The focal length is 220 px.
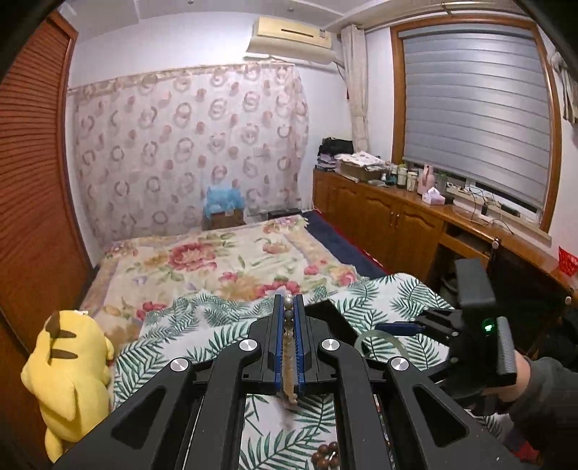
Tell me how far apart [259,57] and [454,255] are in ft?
7.806

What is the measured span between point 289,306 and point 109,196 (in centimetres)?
218.7

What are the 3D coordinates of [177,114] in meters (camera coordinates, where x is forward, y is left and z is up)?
(1.510, 0.963, 1.140)

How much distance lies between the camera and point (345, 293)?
1.503 feet

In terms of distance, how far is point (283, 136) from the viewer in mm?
1992

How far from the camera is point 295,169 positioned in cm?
219.0

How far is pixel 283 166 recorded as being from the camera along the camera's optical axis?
212.5cm

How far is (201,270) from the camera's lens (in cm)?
101.0

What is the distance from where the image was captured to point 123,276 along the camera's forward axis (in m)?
0.859

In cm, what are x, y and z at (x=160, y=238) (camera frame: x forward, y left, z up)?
(124.6, 81.4, 4.6)

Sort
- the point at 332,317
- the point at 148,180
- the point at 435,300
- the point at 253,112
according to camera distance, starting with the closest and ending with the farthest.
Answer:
1. the point at 332,317
2. the point at 435,300
3. the point at 148,180
4. the point at 253,112

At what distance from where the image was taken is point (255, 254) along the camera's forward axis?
45.80 inches

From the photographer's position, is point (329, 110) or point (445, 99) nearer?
point (445, 99)

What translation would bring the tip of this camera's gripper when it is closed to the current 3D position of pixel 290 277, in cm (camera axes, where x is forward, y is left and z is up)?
(84.4, -0.7, -10.3)

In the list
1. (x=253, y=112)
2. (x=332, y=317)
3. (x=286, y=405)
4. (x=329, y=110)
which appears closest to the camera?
(x=286, y=405)

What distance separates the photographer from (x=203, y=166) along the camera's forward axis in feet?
6.028

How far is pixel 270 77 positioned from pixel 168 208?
1.575 m

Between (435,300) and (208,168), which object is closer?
(435,300)

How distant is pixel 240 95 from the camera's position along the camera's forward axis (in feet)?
5.461

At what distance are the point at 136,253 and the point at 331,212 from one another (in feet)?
5.768

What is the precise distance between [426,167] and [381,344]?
1.530 metres

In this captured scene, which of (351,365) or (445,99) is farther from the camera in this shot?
(445,99)

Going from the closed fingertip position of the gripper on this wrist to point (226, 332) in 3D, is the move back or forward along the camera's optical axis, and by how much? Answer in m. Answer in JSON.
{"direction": "forward", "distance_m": 0.230}

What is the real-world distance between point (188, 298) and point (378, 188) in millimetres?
1511

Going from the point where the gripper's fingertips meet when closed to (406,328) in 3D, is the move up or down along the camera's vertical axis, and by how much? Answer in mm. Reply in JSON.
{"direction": "down", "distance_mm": 63}

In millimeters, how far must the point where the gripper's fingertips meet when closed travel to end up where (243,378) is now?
67

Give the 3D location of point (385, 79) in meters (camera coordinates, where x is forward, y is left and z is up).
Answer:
(1.544, -0.928, 1.599)
